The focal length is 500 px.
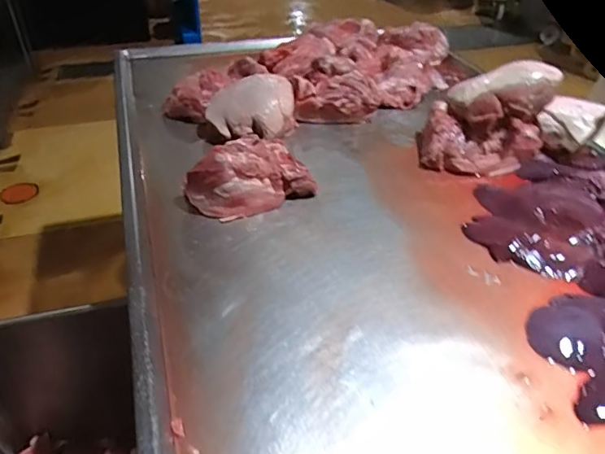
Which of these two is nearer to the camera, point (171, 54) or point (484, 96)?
point (484, 96)

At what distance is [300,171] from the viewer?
1.036 meters

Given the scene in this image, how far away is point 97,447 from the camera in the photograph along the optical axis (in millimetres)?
1223

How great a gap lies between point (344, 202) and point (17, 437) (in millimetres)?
900

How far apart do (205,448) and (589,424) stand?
1.664 feet

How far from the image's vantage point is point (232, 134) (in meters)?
1.146

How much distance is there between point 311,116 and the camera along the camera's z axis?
50.00 inches

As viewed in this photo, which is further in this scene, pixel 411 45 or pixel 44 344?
pixel 411 45

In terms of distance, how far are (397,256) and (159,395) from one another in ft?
1.509

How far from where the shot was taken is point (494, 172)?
112.2 cm

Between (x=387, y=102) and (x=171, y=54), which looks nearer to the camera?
(x=387, y=102)

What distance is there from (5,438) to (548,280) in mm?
1173

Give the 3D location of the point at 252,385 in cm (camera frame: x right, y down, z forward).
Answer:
(-6.9, 22.0, 69.7)

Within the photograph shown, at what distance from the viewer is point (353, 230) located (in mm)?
962

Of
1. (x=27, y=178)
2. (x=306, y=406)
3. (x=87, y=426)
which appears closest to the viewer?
(x=306, y=406)

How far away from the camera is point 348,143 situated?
1.234m

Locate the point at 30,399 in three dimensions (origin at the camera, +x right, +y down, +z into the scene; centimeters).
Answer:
(-59.5, 37.8, 109.8)

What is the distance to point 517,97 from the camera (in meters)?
1.076

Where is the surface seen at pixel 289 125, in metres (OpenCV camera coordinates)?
(-0.030, -0.242, 1.200)

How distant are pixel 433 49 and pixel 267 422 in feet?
4.283

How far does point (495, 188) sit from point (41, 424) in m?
1.144

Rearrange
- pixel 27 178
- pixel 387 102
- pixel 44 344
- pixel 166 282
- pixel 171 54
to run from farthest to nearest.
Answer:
pixel 27 178 > pixel 171 54 > pixel 387 102 > pixel 44 344 > pixel 166 282

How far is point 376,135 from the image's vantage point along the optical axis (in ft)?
4.158
